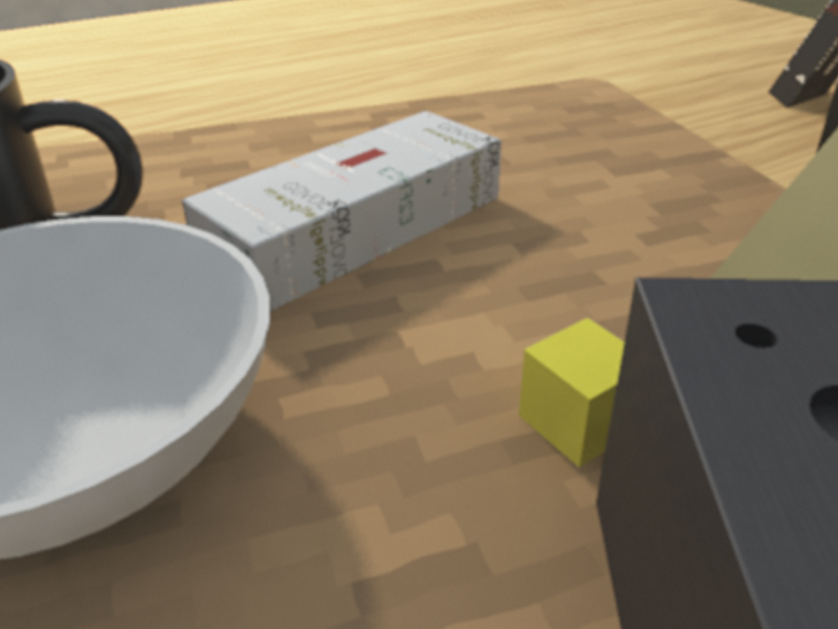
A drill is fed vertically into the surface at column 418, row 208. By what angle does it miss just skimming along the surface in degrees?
About 0 degrees.
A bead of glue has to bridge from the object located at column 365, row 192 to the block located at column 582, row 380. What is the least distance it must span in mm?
About 99 millimeters.
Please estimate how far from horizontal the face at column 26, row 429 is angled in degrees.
About 0 degrees.
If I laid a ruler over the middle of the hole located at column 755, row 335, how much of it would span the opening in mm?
About 8 millimeters.
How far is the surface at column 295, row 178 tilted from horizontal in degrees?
About 0 degrees.
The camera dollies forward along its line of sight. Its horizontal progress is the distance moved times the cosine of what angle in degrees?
About 36 degrees.
